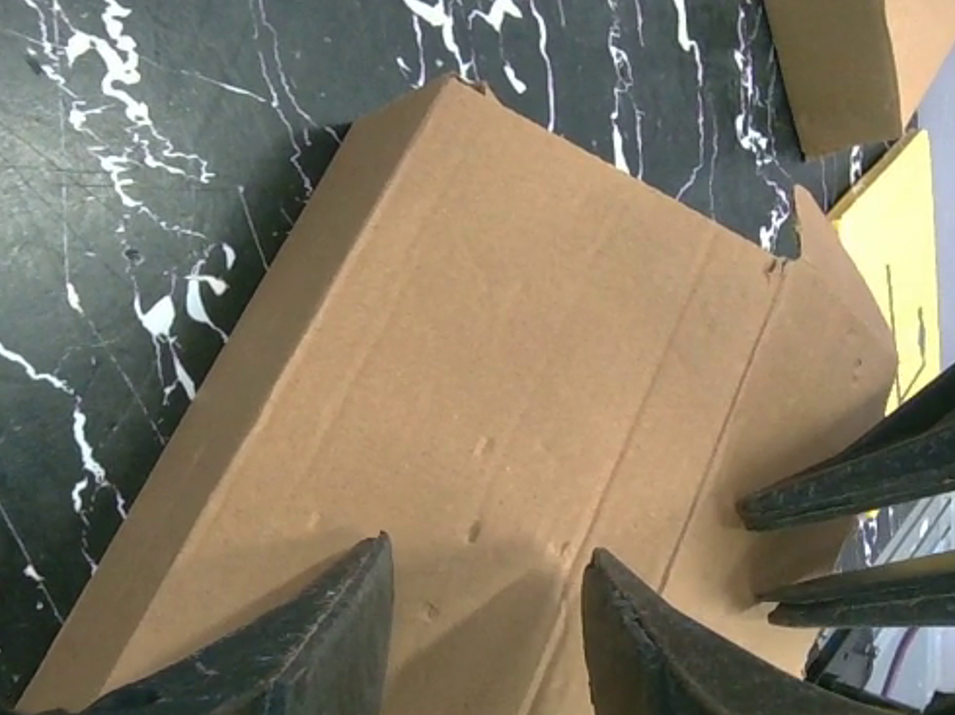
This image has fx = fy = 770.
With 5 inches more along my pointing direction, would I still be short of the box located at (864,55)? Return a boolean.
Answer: True
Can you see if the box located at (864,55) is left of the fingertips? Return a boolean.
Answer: False
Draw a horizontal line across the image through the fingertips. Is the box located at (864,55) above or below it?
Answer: Above
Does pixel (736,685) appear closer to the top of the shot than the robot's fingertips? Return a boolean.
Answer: False
